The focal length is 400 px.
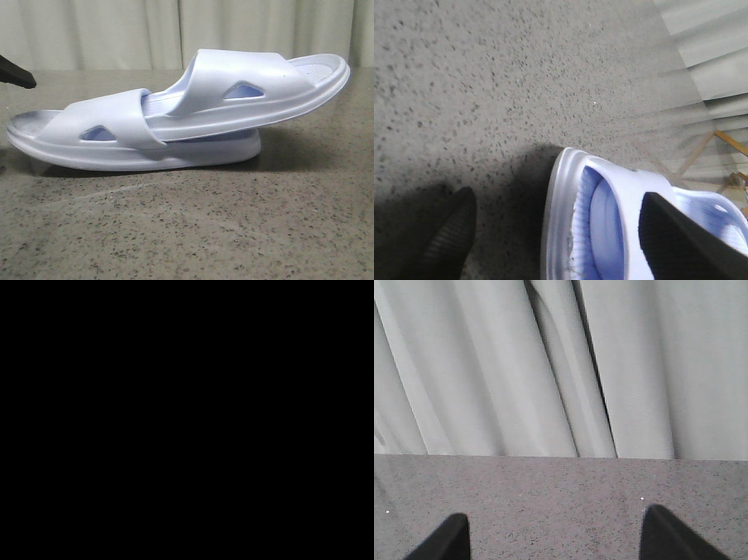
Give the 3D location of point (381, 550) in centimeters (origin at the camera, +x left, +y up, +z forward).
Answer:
(26.7, -19.4, 59.8)

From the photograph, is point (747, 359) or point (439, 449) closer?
point (747, 359)

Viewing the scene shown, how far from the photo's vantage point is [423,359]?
753 mm

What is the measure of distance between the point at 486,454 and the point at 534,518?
271 mm

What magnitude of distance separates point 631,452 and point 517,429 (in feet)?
0.753

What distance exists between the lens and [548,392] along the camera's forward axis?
69.4 centimetres

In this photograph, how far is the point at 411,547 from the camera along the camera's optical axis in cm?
59.0

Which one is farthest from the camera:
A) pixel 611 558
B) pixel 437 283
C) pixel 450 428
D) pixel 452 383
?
pixel 450 428

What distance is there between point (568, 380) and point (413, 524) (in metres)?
0.342

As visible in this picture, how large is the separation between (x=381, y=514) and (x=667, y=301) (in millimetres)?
577

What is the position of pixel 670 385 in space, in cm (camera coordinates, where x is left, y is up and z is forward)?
(-16.6, 5.3, 61.9)

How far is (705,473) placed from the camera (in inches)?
23.16

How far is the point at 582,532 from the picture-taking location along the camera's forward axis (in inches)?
20.90

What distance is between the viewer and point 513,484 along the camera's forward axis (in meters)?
0.687

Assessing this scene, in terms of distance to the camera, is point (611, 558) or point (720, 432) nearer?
point (611, 558)

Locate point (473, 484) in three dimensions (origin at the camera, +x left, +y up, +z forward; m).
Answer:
(0.156, -0.115, 0.719)

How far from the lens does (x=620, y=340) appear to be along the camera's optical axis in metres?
0.591

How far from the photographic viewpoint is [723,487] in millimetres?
548

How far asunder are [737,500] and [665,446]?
0.151 meters

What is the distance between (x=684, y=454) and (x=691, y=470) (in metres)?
0.057

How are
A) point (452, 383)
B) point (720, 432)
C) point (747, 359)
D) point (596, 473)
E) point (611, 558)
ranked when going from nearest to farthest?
point (611, 558) < point (747, 359) < point (720, 432) < point (596, 473) < point (452, 383)

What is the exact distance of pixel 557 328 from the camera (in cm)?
63.6

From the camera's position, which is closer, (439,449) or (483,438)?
(483,438)
